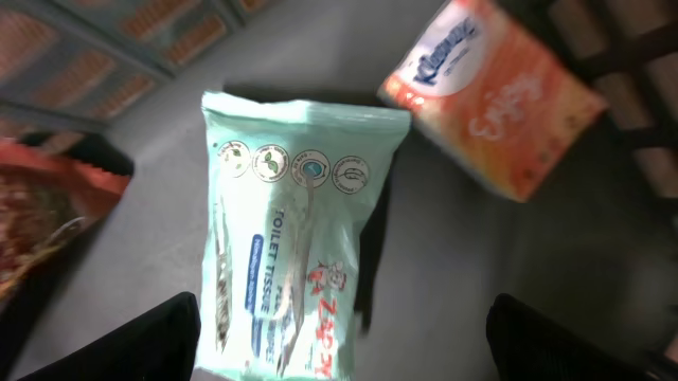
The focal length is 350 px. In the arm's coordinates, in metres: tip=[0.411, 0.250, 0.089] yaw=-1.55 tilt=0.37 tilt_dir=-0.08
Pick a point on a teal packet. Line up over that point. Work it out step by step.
Teal packet: at (300, 152)
Spot straight below the gripper: (335, 270)
Offset right in the image ≈ -0.013 m
Offset up in the image ≈ 0.045 m
Image right, in the arm's axes = (cos(yaw), sin(yaw)) = (cos(-1.55), sin(-1.55)) = (0.021, -1.000)
Image up, in the arm's axes = (-sin(yaw), cos(yaw)) = (1.000, 0.021)
Move = offset right × image right + offset up × image up = -0.013 × (0.021, -1.000) + 0.045 × (1.000, 0.021) = (0.045, 0.014) m
Target = tip + move = (0.411, 0.250) + (0.045, 0.014) = (0.456, 0.264) m
Distance to move = √(0.045² + 0.014²) = 0.047 m
Lined up before moving (within 0.02 m)? 0.047 ≥ 0.02, so no
